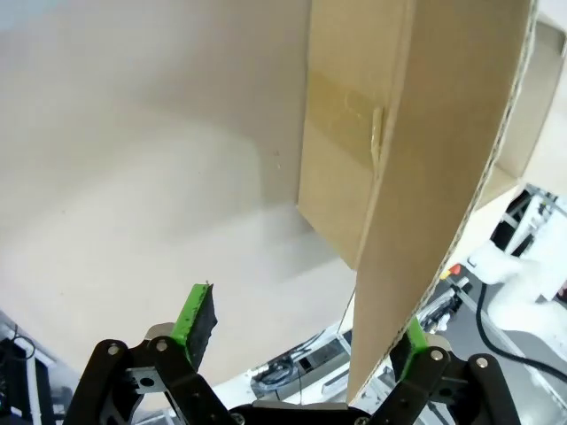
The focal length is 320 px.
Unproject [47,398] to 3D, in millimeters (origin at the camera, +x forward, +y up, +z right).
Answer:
(1298, -1075, -1398)

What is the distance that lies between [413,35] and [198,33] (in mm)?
141

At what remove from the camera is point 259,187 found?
0.995 feet

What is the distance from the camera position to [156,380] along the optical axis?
0.314 ft

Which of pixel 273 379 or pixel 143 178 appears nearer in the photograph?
pixel 143 178

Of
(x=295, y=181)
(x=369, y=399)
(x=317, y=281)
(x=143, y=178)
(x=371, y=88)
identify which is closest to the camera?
(x=371, y=88)

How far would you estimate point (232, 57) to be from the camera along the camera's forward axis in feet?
0.701

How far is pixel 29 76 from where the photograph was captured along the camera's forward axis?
14.5 cm

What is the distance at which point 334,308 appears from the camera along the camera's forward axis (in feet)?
1.832

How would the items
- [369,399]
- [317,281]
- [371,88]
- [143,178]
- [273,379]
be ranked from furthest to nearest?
[369,399]
[273,379]
[317,281]
[143,178]
[371,88]

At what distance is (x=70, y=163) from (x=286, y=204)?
8.38 inches

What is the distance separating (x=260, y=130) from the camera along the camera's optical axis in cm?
26.6

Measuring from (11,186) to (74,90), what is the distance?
89 mm

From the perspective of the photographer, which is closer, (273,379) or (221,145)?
(221,145)

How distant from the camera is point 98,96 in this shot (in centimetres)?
18.1

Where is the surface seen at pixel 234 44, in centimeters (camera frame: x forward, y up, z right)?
(20.8, 12.5, -3.6)

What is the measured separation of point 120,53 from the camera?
0.563ft

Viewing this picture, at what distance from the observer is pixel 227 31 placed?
0.652 feet

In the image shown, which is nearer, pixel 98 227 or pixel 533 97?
pixel 98 227

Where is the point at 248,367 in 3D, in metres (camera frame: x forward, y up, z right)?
(0.539, -0.273, -0.064)

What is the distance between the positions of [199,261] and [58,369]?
2.063 meters

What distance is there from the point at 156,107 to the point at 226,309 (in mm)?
274

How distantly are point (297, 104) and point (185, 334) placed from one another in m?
0.216
